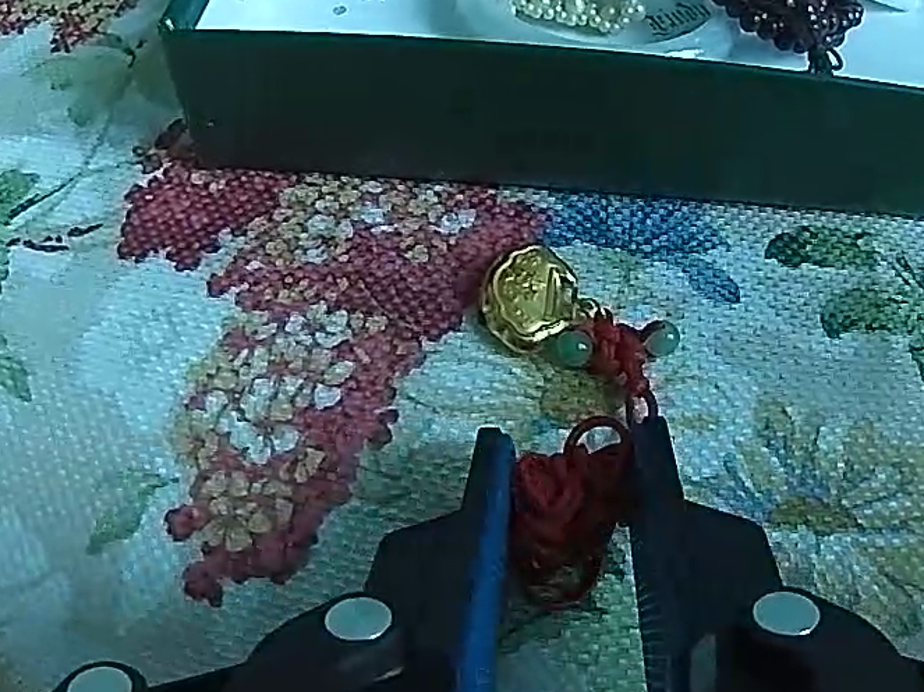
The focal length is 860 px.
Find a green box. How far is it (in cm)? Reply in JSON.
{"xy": [365, 85], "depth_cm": 14.5}
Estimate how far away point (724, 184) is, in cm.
16.6
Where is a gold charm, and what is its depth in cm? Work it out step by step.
Location: (528, 298)
Opposite edges: (488, 326), (569, 269)
Size in the image = √((569 - 488)² + (326 - 269)²) = 99 px
Real size ≈ 1.8 cm
Depth = focal length × real size / size in the image = 860 × 1.8 / 99 = 15.6 cm
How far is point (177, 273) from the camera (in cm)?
14.8
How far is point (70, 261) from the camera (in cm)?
14.7
